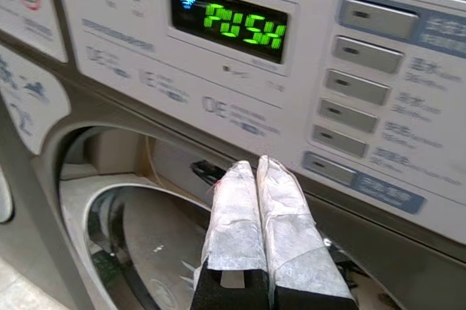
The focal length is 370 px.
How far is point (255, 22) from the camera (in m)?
0.18
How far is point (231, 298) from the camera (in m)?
0.08
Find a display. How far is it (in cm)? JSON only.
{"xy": [239, 24], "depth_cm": 18.4}
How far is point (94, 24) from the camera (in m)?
0.24
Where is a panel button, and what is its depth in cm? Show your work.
Position in the image: (362, 53)
Edges: (334, 45), (398, 63)
Span in the image = √((398 - 334)² + (63 - 45)²) = 66 px
Real span ≈ 2.8 cm
Depth = focal length · real span / span in the image = 370 · 2.8 / 66 = 15.7 cm
